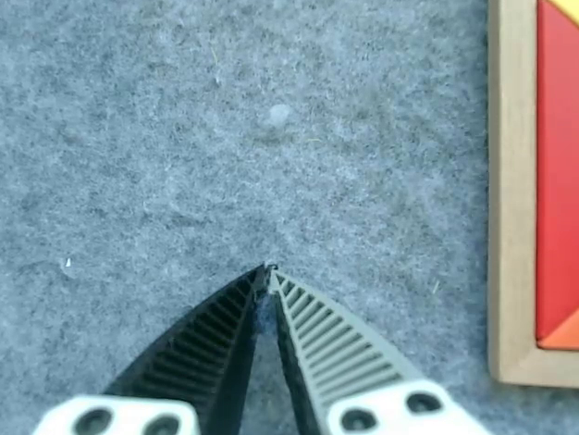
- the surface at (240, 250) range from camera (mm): 136
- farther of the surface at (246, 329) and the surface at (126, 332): surface at (126, 332)
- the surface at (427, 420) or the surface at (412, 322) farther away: surface at (412, 322)
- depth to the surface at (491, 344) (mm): 122
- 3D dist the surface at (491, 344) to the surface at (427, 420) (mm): 62
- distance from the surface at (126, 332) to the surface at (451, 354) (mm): 104
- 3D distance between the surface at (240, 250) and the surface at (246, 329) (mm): 33
